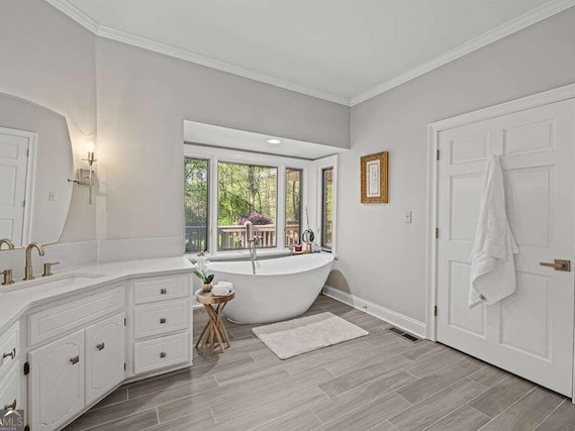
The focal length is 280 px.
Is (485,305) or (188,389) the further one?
(485,305)

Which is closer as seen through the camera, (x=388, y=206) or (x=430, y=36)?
(x=430, y=36)

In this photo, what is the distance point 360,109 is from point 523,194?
219 cm

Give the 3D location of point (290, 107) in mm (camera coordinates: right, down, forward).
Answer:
(34, -1340, 3415)

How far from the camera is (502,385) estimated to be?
7.09ft

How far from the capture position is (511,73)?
2280 millimetres

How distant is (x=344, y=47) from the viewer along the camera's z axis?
2621 millimetres

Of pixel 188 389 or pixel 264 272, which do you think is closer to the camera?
pixel 188 389

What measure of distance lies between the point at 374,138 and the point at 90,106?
305cm

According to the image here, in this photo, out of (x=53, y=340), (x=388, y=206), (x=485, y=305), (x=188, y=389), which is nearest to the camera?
(x=53, y=340)

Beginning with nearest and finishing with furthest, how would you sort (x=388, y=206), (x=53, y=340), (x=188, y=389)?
(x=53, y=340)
(x=188, y=389)
(x=388, y=206)

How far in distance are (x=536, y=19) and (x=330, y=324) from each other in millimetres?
3237

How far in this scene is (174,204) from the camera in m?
2.73

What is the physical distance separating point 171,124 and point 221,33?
948mm

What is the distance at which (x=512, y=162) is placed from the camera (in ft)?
7.41

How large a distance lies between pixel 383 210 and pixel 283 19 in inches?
89.7

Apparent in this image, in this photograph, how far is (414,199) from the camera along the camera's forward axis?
9.93ft

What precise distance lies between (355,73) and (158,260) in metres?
2.88

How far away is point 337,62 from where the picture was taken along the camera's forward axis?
114 inches

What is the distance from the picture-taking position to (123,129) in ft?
8.12

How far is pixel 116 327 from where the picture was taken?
6.35 ft

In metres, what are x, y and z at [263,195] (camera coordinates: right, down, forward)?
(-0.40, -0.33, 4.45)

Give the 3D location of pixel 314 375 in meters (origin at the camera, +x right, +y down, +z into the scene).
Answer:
(0.22, 1.30, 2.23)
